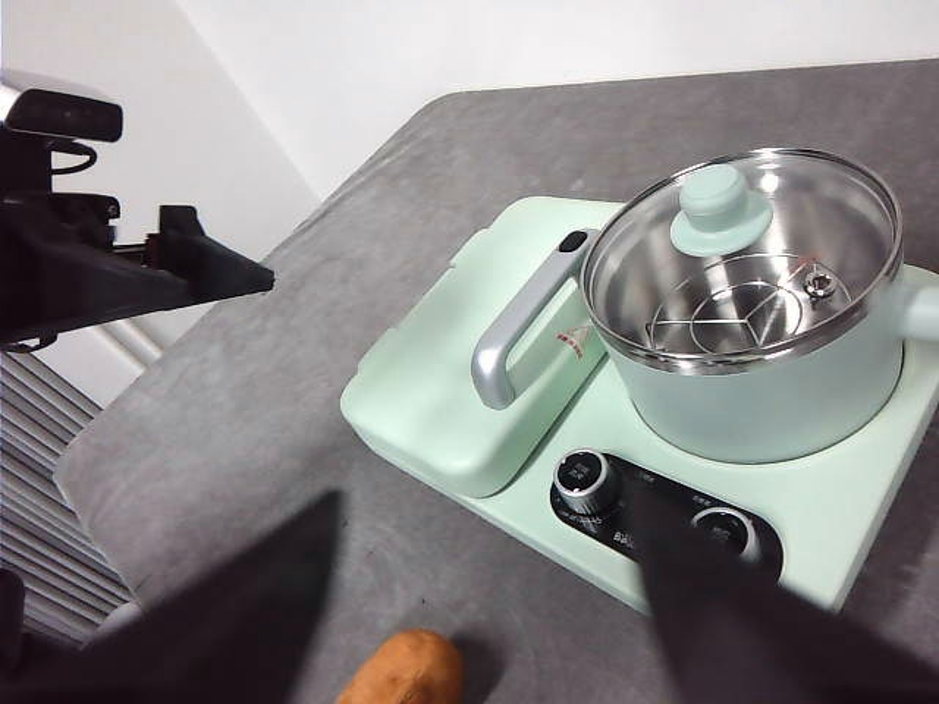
Input: To grab the potato, do I steer left or right?
Output: Left
Input: Could you tell me how far to the left or right the lid at (738,264) is from the fingers?
Output: Right 0.131 meters
Input: How far should you strafe to line up with the small mint-green steamer?
Output: Right 0.136 meters
Input: Do the fingers need to come up or go down in the wrist cam's view to aim at the potato?
Output: Down
